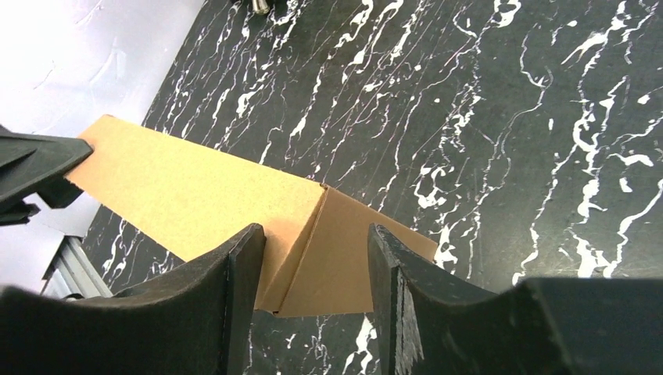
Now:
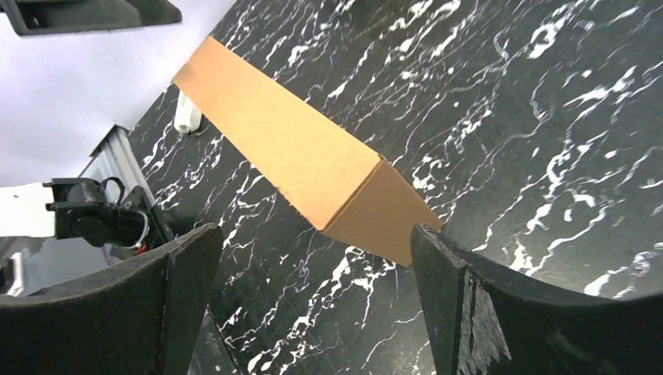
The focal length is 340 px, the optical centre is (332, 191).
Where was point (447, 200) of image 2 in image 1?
[467, 211]
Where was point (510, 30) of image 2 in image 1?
[467, 8]
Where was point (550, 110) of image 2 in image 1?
[548, 74]
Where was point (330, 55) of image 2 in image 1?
[280, 92]
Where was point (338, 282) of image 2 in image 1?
[366, 352]
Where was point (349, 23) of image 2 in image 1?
[291, 55]
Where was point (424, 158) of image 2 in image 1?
[422, 171]
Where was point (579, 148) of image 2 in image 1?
[603, 104]
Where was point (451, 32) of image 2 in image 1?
[404, 30]
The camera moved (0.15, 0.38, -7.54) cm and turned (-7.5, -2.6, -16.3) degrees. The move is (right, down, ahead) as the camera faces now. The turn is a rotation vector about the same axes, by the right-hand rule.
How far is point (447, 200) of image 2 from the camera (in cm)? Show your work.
Match in image 1: (467, 211)
Lens distortion: small
Without the rotation = (467, 211) rotated by (7.5, 2.6, 16.3) degrees = (479, 207)
Disparity in x = 479 - 447 = 32 px
Pixels from centre = 479 - 332 = 147 px
Depth = (focal length · move right - pixels from centre · move ahead) / disparity = (340 · 0.15 - 147 · (-7.54)) / 32 = (51 - (-1108.38)) / 32 = 1159.38 / 32 = 36.2 cm
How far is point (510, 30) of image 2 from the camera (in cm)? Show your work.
Match in image 1: (467, 8)
Lens distortion: small
Without the rotation = (467, 8) rotated by (7.5, 2.6, 16.3) degrees = (554, -5)
Disparity in x = 554 - 510 = 44 px
Pixels from centre = 554 - 332 = 222 px
Depth = (focal length · move right - pixels from centre · move ahead) / disparity = (340 · 0.15 - 222 · (-7.54)) / 44 = (51 - (-1673.88)) / 44 = 1724.88 / 44 = 39.2 cm
